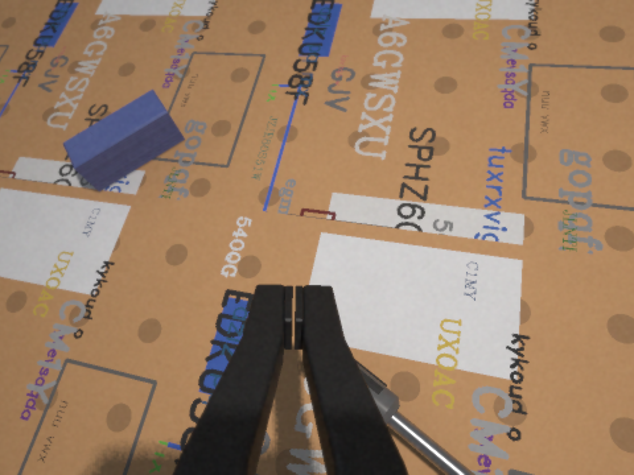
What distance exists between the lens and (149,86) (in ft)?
1.11

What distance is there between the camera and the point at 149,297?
266 millimetres

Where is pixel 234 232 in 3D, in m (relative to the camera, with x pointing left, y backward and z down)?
(0.051, -0.277, -0.003)

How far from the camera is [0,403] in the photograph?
25.0 cm

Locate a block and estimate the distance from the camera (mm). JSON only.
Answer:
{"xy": [123, 141], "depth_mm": 282}

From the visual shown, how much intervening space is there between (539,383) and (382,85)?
200mm

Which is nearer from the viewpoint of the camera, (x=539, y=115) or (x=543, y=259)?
(x=543, y=259)

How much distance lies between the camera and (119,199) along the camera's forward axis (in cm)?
29.8

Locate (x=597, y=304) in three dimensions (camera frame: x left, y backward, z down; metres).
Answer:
(-0.137, -0.234, 0.032)

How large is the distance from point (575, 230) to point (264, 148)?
185 mm

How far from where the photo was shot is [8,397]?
251 mm

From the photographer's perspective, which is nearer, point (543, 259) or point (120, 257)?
point (543, 259)

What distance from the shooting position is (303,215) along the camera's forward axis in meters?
0.28

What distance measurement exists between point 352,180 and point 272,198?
5.0cm

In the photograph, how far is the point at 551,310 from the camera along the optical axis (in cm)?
23.5

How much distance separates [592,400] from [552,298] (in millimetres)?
49

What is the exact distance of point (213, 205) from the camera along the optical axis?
0.29 metres
